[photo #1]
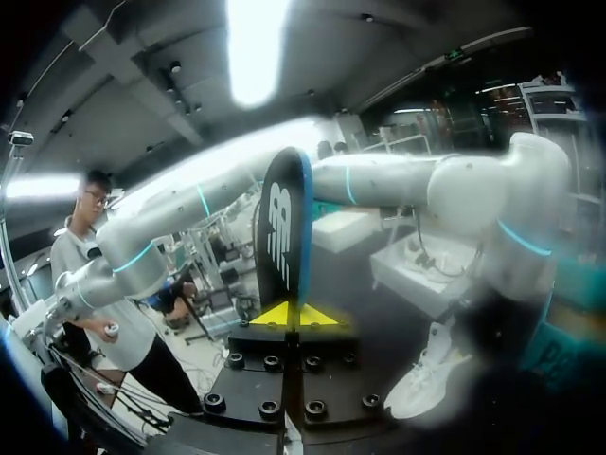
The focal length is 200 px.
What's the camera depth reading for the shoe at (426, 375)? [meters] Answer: 0.23
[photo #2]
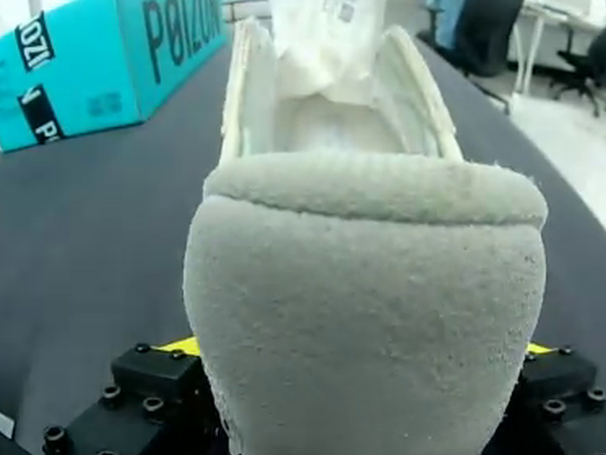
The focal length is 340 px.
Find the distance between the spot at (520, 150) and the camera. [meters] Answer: 0.25
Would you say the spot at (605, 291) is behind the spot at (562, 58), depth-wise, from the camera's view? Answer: nope
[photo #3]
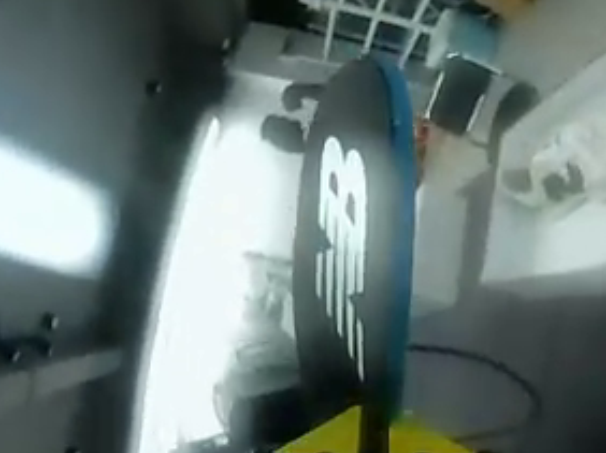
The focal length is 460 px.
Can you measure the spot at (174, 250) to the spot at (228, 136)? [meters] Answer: 1.33
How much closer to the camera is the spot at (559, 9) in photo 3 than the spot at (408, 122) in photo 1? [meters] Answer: 1.20
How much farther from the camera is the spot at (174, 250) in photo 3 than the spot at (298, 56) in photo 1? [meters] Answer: 2.24
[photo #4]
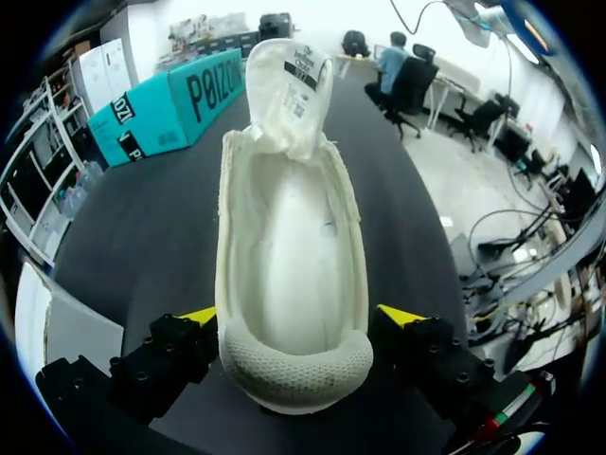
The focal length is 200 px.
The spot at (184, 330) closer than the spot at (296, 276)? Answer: yep
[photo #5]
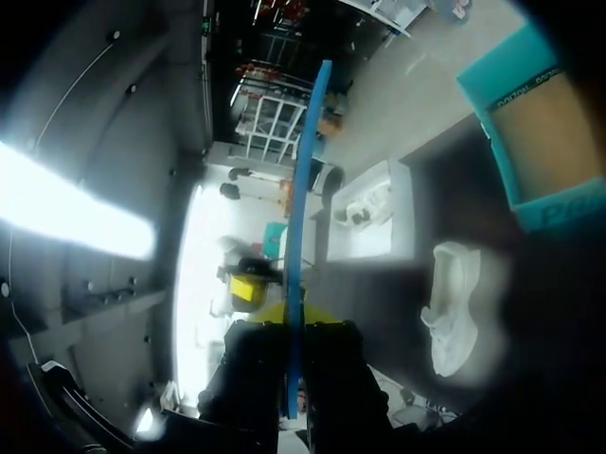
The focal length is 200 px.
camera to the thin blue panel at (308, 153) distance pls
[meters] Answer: 0.10
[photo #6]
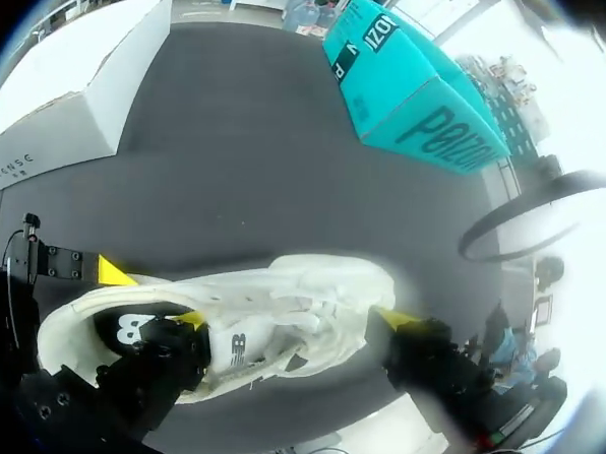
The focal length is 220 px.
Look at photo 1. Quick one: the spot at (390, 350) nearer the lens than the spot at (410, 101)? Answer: yep
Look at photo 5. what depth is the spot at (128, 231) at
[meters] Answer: 2.68
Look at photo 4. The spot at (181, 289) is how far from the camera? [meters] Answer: 0.16
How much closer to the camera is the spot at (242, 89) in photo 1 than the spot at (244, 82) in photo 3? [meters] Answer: 3.30
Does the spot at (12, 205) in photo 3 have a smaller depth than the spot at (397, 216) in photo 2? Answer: nope
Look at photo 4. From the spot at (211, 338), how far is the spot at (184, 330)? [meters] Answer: 0.02
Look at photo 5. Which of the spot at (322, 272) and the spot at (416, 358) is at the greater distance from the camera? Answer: spot at (322, 272)
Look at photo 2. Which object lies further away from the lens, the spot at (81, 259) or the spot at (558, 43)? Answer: spot at (558, 43)
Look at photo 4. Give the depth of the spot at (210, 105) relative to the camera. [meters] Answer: 0.34
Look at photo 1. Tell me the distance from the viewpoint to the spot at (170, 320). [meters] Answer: 2.04
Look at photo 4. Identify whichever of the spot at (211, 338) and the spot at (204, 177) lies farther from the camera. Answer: spot at (204, 177)
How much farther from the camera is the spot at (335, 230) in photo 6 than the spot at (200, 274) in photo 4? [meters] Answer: 0.07
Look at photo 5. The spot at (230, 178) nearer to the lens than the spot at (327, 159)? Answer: nope
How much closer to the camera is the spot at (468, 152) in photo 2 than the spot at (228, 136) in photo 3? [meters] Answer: 4.58
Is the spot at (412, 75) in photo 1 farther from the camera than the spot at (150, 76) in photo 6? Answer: yep
